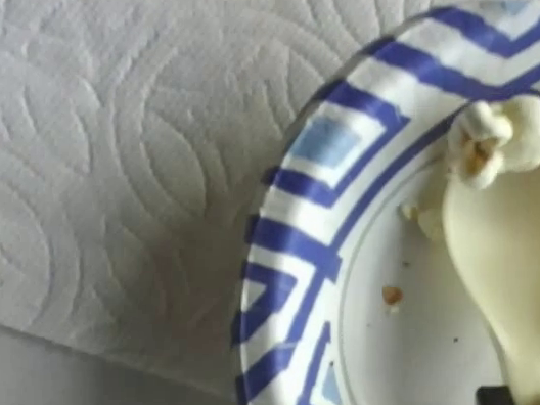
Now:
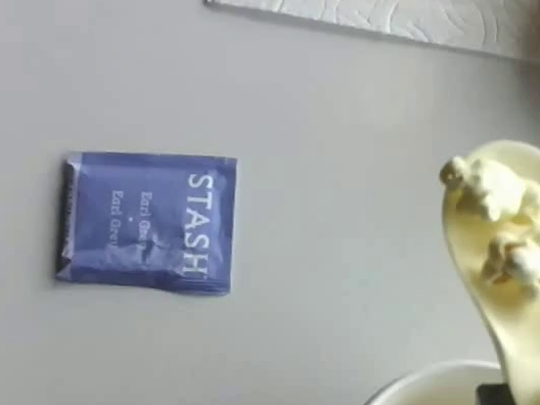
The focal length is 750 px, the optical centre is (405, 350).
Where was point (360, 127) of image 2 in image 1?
out of view
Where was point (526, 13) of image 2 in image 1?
[148, 256]
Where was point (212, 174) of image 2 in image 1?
out of view
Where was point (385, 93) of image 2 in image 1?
out of view
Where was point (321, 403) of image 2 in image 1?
out of view
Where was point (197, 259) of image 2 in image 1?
out of view
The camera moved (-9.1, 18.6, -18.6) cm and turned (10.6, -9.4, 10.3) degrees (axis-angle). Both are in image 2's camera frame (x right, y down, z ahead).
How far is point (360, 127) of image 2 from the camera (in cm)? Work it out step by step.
In image 1: out of view, so can't triangulate
Estimated depth ~ 35.8 cm
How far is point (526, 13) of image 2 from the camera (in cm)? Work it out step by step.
In image 1: (148, 256)
Lens distortion: small
With the camera's turn undone = (148, 256) rotated by (-10.6, 9.4, -10.3) degrees = (279, 431)
Disparity in y = 431 - 13 = 418 px
Pixels from centre = 431 - 350 = 81 px
Depth = (focal length * move down - pixels from centre * move ahead) / disparity = (750 * 18.6 - 81 * (-18.6)) / 418 = (13950 - (-1506.6)) / 418 = 15456.6 / 418 = 37.0 cm
